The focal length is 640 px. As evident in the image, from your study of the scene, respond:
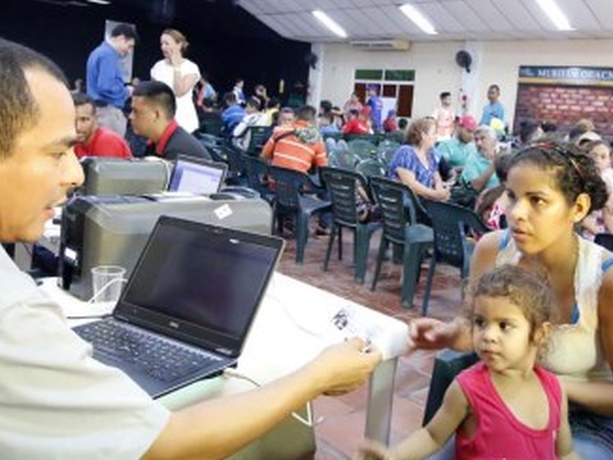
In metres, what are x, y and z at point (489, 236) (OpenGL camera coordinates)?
(0.53, -0.02, -1.80)

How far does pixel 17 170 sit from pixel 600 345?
1.34 meters

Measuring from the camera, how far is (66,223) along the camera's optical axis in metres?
1.96

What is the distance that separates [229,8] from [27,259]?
52.8 feet

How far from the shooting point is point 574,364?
1.56m

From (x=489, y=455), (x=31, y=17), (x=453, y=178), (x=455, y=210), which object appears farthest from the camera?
(x=31, y=17)

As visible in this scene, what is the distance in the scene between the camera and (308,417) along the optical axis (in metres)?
1.52

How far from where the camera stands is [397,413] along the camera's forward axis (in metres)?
2.78

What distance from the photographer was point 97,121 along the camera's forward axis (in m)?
3.90

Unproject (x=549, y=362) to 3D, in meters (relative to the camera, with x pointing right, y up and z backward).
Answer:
(0.62, -0.34, -1.58)

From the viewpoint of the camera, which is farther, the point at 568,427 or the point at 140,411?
the point at 568,427

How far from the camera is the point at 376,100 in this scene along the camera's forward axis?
50.6 ft

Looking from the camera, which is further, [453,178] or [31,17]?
[31,17]

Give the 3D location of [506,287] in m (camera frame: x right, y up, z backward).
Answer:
(0.44, -0.13, -1.37)

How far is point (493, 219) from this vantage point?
377 cm

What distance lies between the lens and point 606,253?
1602mm

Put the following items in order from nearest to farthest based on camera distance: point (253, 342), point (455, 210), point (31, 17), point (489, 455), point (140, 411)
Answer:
point (140, 411), point (489, 455), point (253, 342), point (455, 210), point (31, 17)

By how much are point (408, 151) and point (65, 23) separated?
1424cm

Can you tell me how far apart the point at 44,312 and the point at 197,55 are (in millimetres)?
19298

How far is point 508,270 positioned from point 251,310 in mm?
590

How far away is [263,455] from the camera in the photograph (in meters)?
1.53

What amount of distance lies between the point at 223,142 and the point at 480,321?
778 cm

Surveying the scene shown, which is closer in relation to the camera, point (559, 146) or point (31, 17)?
point (559, 146)
